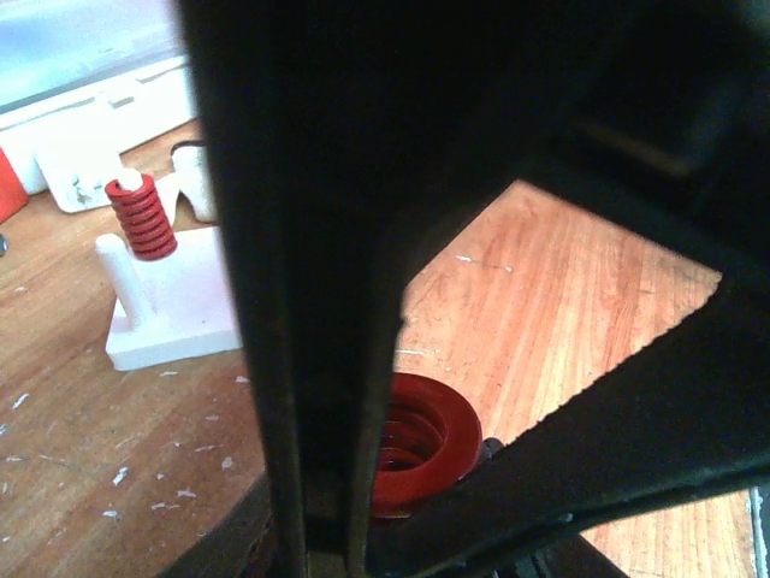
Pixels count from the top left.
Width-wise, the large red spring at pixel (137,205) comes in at 2.8 centimetres.
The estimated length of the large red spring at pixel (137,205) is 5.8 centimetres.
